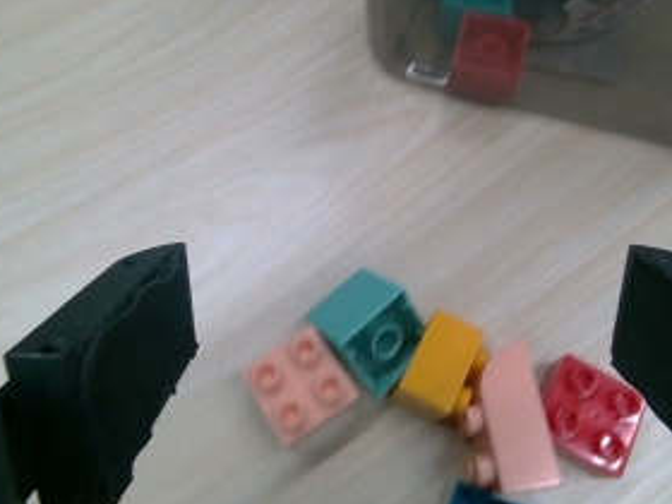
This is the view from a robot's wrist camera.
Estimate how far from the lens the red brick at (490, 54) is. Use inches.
roughly 8.8 inches
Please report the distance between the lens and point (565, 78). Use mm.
roughly 227 millimetres
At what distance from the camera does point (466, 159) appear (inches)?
roughly 9.6 inches
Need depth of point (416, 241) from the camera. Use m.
roughly 0.229 metres
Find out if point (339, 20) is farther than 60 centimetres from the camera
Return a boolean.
false
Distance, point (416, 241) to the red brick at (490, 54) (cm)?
roughly 8.8 centimetres
